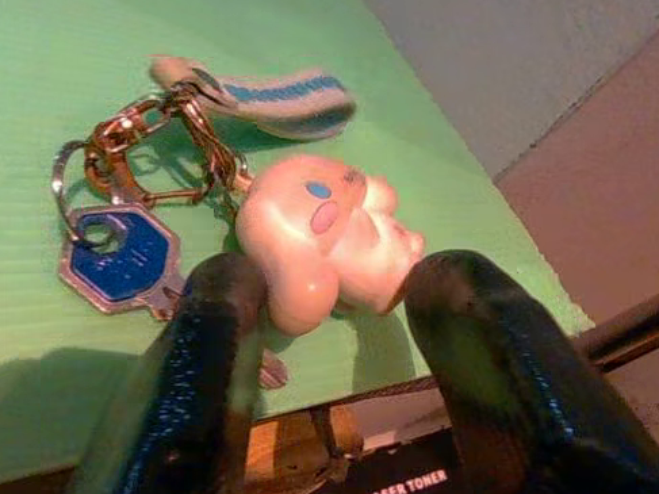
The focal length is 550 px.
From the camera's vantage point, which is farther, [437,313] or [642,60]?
[642,60]

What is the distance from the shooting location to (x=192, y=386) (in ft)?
0.207

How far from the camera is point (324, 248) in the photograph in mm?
110

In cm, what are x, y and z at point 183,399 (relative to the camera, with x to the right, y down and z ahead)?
(-1.7, 1.8, 6.1)

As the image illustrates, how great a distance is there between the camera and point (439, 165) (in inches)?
7.17

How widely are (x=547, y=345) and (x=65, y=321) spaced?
7.6 cm

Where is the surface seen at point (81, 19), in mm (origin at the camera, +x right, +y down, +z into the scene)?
(-65, -60, 137)

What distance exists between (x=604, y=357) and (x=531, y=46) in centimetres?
57.5

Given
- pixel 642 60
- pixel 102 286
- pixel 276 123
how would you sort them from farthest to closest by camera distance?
1. pixel 642 60
2. pixel 276 123
3. pixel 102 286

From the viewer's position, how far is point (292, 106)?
0.410 feet

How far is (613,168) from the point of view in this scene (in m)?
0.230

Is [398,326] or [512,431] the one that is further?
[398,326]

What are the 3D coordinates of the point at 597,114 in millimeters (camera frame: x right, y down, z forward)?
(93, -46, 190)

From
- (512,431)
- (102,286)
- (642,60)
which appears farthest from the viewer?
(642,60)

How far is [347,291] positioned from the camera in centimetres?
11.3

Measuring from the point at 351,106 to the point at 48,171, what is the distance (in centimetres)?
7.7

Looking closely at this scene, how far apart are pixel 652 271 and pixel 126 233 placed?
411 millimetres

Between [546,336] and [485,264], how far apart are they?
0.077ft

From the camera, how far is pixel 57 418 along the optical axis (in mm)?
81

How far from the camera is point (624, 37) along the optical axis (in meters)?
0.160

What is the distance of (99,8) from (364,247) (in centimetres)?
10.0

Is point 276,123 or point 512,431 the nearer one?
point 512,431

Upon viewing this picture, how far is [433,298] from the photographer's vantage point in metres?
0.097
